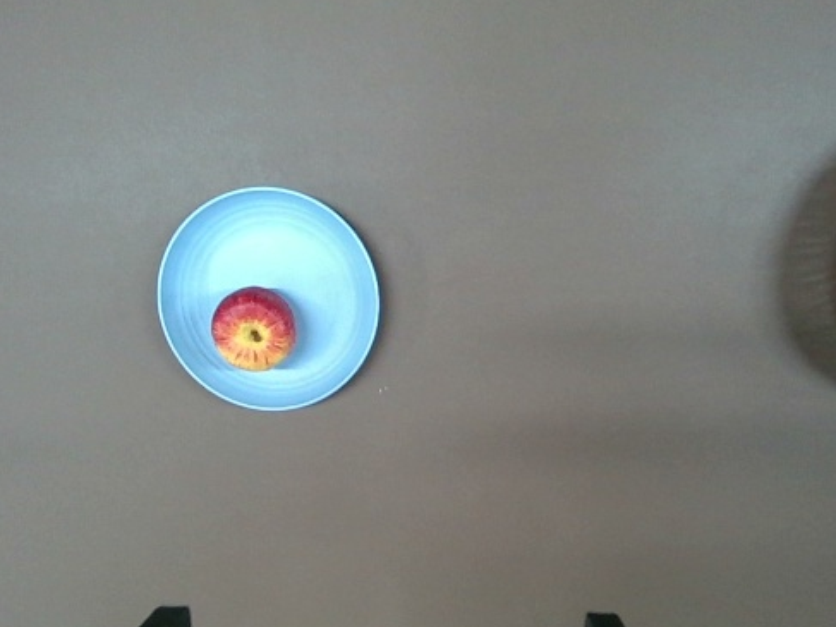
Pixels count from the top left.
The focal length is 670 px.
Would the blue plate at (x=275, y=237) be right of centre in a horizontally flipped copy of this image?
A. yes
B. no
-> A.
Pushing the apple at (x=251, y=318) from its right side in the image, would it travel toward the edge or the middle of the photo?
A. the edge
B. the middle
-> A.
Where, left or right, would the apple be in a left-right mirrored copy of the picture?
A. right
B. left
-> A.
